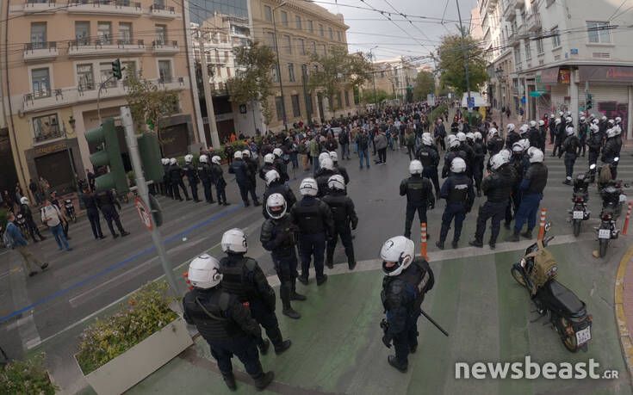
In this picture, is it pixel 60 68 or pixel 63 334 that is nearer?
pixel 63 334

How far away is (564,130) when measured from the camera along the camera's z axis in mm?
16734

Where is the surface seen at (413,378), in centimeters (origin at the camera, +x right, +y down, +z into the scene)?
(119, 220, 466)

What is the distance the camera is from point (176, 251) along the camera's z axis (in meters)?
10.4

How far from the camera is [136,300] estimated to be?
571cm

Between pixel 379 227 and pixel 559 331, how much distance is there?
537 cm

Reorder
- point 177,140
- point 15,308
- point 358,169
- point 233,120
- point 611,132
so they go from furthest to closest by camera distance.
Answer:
point 233,120 > point 177,140 > point 358,169 > point 611,132 > point 15,308

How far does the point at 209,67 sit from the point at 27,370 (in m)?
34.2

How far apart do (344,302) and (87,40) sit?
28206mm

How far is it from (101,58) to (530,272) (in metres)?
29.7

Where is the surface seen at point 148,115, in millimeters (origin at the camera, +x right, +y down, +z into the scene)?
(-9882, -4814, 22531)

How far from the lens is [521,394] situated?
425 cm

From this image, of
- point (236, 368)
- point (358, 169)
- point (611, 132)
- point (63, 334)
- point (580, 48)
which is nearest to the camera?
point (236, 368)

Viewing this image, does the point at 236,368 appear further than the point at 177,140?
No

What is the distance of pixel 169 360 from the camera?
5609 mm

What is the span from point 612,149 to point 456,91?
3677cm

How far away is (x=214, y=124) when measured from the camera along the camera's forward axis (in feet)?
114

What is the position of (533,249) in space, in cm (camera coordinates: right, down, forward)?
(337, 80, 594)

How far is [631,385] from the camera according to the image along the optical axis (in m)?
4.20

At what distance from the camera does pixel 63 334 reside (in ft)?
23.2

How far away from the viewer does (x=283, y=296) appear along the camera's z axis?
6246 millimetres

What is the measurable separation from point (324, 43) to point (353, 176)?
138 ft

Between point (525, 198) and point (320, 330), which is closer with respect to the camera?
point (320, 330)
